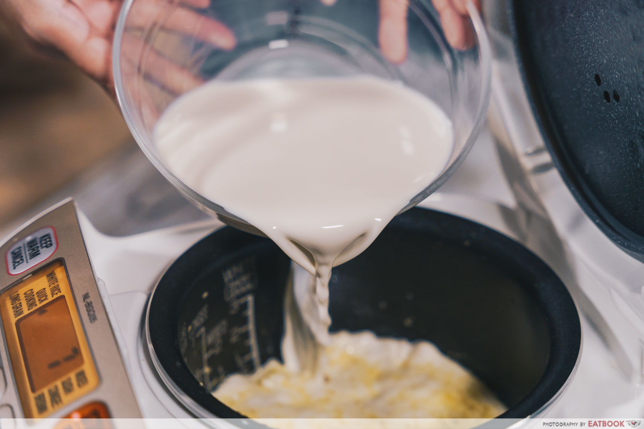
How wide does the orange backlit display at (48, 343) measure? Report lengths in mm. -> 39
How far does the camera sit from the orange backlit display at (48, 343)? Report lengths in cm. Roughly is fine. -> 40
